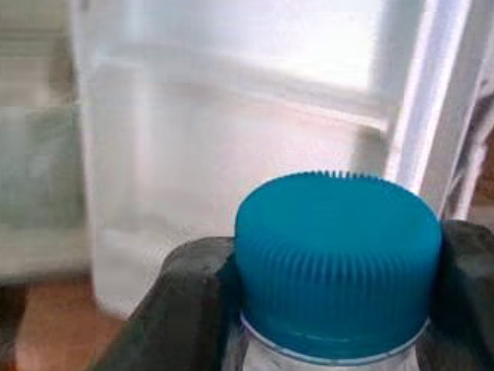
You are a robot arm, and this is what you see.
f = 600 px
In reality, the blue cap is 2.7 centimeters wide.
